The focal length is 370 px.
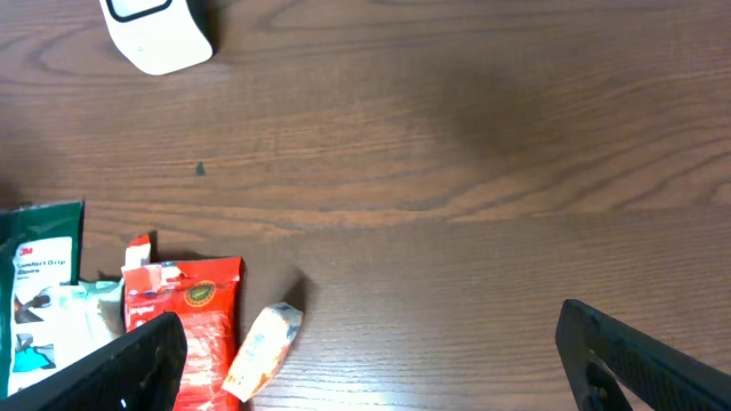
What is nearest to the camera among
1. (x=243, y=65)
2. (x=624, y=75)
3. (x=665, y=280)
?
(x=665, y=280)

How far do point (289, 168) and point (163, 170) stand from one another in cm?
14.5

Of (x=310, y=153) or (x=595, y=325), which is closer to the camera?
(x=595, y=325)

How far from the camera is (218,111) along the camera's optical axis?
408 millimetres

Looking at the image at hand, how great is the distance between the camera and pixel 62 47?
0.462 meters

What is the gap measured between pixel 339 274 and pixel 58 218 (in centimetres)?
32.5

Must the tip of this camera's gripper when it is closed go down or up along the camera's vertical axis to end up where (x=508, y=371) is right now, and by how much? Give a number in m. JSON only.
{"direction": "down", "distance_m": 0.109}

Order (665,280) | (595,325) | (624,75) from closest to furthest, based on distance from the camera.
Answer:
(595,325) → (665,280) → (624,75)

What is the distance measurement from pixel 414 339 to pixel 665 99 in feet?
1.044

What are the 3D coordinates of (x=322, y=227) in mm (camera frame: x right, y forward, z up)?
(-39, 365, -24)

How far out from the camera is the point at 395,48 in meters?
0.389

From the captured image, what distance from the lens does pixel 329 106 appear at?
1.274ft

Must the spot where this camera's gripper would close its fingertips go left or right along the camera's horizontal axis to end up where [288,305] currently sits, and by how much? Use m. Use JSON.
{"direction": "left", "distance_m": 0.069}

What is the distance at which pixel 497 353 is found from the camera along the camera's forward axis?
319 millimetres

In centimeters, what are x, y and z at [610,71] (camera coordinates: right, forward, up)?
(23.7, 35.0, 12.6)

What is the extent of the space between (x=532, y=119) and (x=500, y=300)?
0.569ft

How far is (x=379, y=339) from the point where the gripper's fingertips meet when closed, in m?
0.258

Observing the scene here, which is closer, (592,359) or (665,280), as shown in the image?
(592,359)

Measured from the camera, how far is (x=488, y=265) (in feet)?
1.096

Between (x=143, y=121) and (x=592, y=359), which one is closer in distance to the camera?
(x=592, y=359)

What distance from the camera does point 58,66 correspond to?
1.499ft

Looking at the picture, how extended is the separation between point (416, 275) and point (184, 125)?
30.1 cm

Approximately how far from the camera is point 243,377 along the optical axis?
0.298 m

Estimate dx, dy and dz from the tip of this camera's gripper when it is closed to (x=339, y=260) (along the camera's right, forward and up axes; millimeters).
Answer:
(-21, 261, -20)

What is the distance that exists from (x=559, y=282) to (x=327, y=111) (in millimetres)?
274

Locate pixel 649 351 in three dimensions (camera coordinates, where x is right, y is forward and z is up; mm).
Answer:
(52, 67, -27)

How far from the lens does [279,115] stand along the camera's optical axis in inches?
15.57
